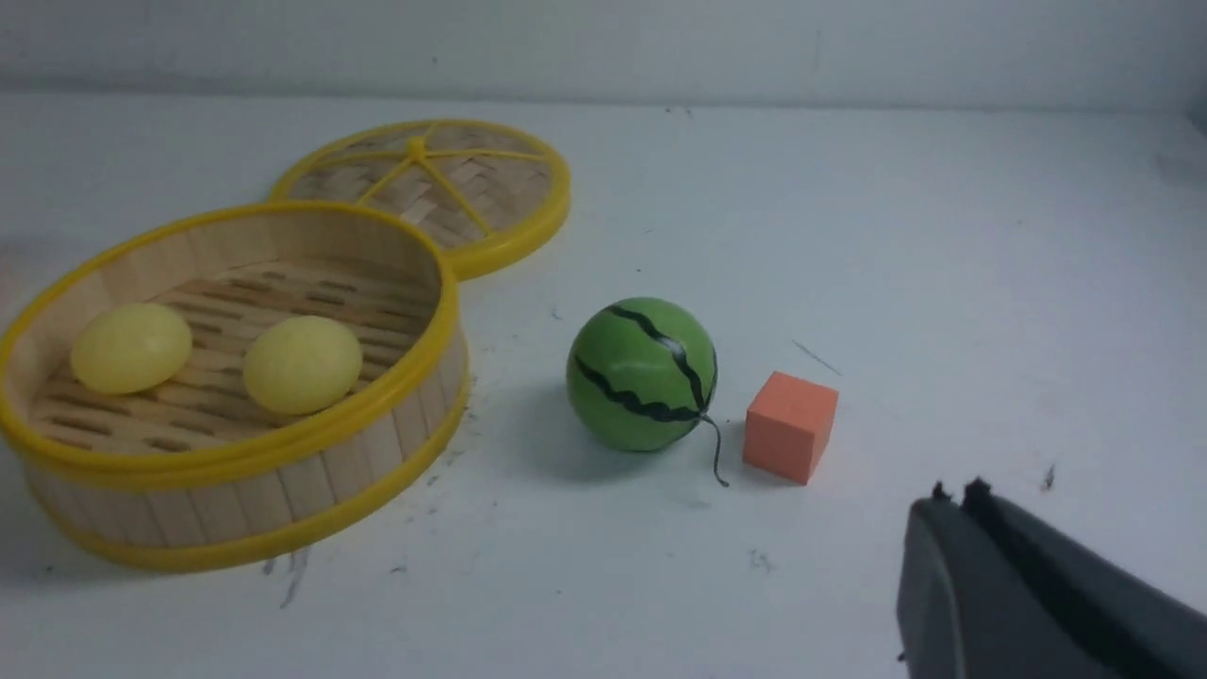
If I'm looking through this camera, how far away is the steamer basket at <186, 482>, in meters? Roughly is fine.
0.36

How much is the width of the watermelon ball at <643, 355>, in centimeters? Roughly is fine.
7

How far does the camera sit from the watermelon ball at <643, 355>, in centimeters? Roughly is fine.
40

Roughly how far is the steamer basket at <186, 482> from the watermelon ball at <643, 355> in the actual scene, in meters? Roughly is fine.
0.20

